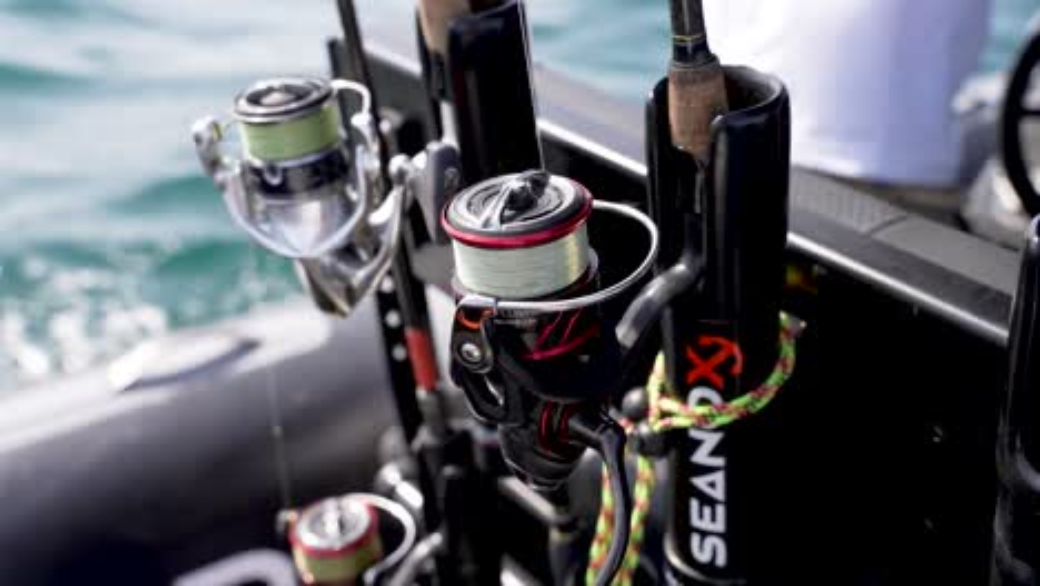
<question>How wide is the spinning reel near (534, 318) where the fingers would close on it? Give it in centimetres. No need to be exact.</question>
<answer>7 centimetres.</answer>
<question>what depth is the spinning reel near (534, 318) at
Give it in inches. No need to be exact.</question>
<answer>27 inches.</answer>
